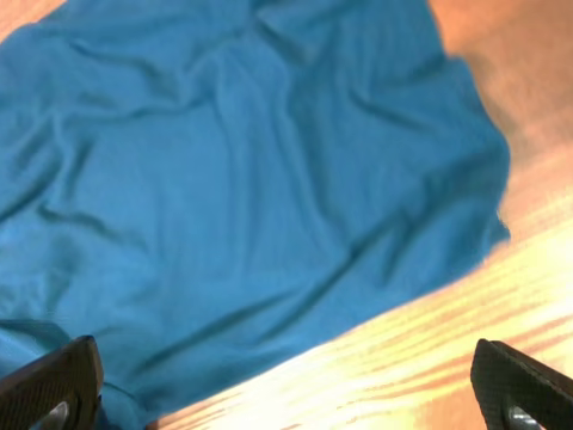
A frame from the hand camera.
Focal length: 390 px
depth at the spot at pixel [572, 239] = 31.1 cm
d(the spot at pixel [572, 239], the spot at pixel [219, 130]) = 32.8 cm
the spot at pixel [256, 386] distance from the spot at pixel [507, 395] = 35.5 cm
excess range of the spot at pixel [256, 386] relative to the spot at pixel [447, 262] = 6.0 cm
